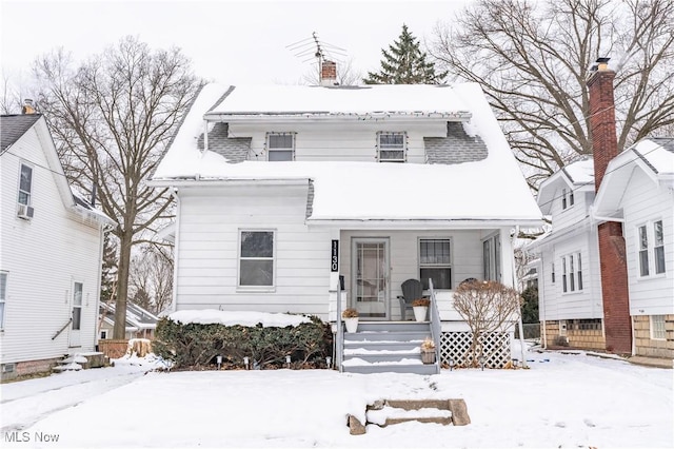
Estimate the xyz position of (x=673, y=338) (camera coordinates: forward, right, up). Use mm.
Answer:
(12953, 7567, -2570)

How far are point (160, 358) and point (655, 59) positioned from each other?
22196 mm

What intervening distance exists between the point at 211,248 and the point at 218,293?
3.52 ft

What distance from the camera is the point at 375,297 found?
1415 centimetres

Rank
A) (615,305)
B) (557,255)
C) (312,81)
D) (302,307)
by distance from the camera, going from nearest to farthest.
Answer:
(302,307) → (615,305) → (557,255) → (312,81)

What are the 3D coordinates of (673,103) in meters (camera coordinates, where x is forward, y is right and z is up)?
(23.09, 13.49, 4.83)

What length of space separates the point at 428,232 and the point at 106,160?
18772 millimetres

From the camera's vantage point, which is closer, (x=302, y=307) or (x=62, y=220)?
(x=302, y=307)

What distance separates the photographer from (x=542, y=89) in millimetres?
27047

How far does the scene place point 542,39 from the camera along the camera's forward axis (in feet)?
85.2

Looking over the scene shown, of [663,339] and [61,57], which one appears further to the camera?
[61,57]

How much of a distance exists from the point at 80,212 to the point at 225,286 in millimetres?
7284

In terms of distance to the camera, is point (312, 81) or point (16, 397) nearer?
point (16, 397)

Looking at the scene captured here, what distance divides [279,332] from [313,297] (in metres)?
1.41

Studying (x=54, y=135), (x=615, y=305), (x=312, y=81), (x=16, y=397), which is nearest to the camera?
(x=16, y=397)

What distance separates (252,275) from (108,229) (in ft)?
36.0

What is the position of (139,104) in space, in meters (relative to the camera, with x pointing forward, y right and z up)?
(27.12, -9.30, 5.63)

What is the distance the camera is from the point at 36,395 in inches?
441

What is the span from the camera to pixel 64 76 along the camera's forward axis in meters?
26.1

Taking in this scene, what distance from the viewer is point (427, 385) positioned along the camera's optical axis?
930cm

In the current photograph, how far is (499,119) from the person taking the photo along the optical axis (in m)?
27.1

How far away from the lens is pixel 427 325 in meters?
12.2

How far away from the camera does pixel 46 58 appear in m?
26.0
